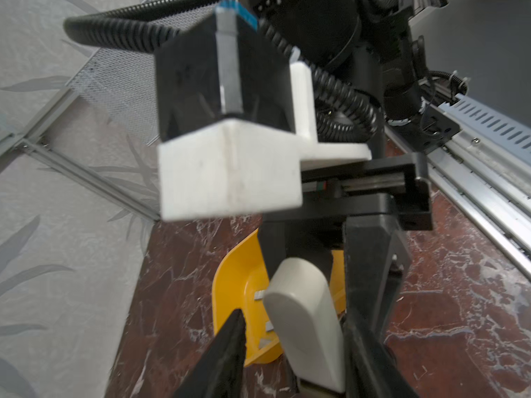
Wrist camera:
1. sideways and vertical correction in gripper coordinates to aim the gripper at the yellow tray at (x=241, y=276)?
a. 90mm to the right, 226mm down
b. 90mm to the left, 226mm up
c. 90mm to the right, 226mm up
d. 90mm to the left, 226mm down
d.
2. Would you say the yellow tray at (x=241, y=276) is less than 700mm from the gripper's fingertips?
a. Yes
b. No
a.
